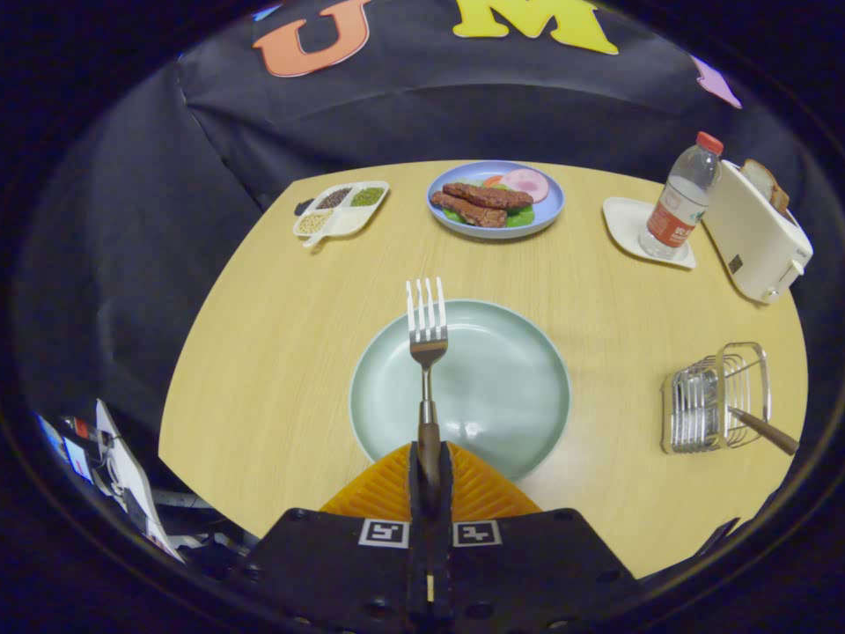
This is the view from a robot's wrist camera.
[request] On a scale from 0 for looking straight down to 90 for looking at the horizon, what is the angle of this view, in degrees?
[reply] 30°.
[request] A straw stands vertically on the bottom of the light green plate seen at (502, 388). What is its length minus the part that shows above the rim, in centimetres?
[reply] 1.9 cm.
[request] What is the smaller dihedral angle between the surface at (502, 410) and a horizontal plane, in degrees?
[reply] 3°.
